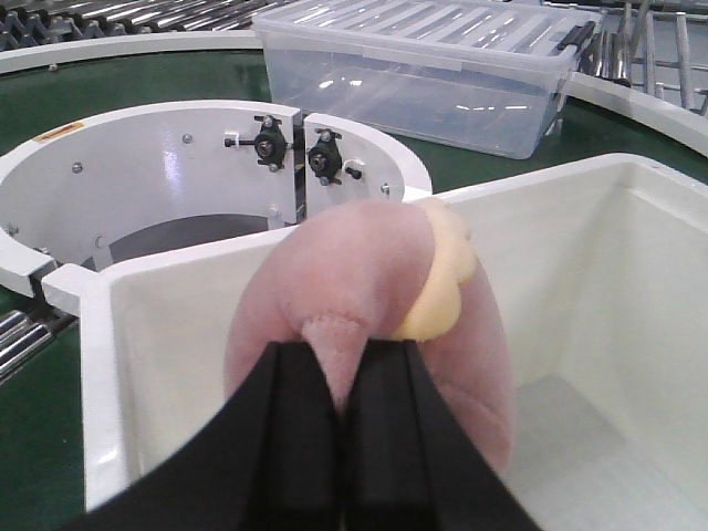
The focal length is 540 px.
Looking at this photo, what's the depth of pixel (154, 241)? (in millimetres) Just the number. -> 1023
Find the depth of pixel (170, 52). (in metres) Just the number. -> 1.455
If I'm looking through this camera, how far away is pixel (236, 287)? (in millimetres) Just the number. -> 319
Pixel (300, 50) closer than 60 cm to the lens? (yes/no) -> No
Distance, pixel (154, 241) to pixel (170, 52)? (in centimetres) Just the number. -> 67.0
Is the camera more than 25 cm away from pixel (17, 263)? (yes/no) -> Yes
